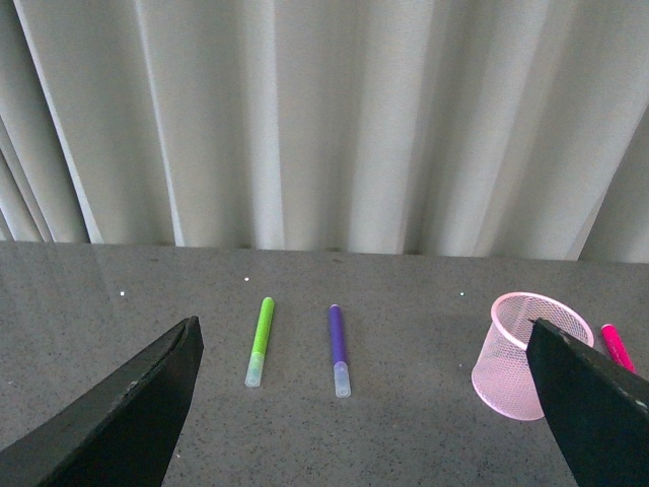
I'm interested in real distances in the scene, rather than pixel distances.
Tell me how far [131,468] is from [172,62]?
1.705 ft

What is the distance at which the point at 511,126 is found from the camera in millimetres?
538

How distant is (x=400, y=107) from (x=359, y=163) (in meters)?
0.101

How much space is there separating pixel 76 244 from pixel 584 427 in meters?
0.719

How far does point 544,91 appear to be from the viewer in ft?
1.779

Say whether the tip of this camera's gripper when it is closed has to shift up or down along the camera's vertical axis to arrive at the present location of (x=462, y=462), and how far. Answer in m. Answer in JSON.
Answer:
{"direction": "down", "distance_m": 0.170}

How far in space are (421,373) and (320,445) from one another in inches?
5.57

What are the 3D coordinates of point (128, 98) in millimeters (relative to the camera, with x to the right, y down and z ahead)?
(-270, -207, 553)

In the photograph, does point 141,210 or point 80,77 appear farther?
point 141,210

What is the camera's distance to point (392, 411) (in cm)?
40.4

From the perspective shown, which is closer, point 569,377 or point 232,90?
point 569,377

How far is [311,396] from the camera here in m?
0.415

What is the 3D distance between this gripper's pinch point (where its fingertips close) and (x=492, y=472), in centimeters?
33.9

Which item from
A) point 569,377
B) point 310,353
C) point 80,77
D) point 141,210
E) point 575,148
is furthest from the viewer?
point 141,210

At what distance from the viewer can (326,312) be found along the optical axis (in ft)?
1.728

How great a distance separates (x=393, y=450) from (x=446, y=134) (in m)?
0.434

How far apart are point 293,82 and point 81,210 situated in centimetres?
39.6

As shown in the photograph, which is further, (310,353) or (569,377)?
(310,353)

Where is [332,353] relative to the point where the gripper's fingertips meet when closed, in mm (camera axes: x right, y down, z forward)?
(0, 99, 365)

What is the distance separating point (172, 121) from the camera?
0.526 meters

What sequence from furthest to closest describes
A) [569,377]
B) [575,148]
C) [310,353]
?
[575,148] → [310,353] → [569,377]

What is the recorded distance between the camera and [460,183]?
0.608 m

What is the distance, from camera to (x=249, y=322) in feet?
1.656

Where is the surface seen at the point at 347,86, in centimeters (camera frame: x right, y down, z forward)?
(3.1, -21.7, 53.8)

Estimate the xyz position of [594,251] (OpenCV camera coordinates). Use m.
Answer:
(0.461, 0.003, 0.684)

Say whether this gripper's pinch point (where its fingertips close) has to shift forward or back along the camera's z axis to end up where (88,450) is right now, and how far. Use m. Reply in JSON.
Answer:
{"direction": "back", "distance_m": 0.042}

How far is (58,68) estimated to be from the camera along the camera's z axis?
1.608ft
